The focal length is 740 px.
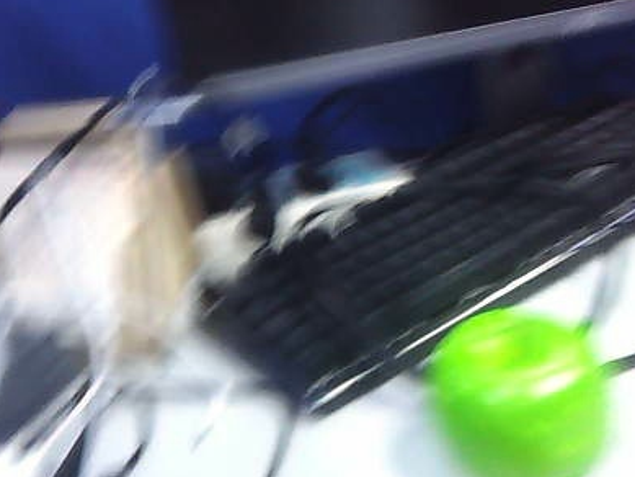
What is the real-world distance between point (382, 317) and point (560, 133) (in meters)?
0.283

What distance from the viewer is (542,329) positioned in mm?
322

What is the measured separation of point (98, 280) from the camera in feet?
1.481

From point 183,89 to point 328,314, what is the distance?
192 millimetres

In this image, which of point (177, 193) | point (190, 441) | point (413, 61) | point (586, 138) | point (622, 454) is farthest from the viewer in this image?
point (586, 138)

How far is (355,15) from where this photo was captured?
0.515 metres

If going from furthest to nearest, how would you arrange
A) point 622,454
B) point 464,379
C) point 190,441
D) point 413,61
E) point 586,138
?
point 586,138, point 413,61, point 190,441, point 622,454, point 464,379

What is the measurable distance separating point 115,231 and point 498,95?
14.77 inches

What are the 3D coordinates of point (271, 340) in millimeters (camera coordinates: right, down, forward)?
(-26, 57, 413)

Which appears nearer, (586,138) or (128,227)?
(128,227)

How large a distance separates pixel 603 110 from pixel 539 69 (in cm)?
6.6

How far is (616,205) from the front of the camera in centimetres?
51.4

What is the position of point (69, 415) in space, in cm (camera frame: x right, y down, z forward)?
(-13.9, 9.9, 41.2)

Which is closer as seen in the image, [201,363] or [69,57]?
[201,363]

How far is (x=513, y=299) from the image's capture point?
465mm

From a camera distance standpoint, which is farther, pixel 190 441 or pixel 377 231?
pixel 377 231

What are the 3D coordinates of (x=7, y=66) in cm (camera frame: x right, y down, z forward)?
(-24.7, -13.7, 60.2)

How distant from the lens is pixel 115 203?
455 millimetres

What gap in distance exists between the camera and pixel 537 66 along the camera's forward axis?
65.9 cm

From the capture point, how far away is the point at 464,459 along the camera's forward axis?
0.312m

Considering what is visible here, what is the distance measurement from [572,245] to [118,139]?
29.7cm

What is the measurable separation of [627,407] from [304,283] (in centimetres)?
18.9

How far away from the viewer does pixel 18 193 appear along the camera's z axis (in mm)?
444
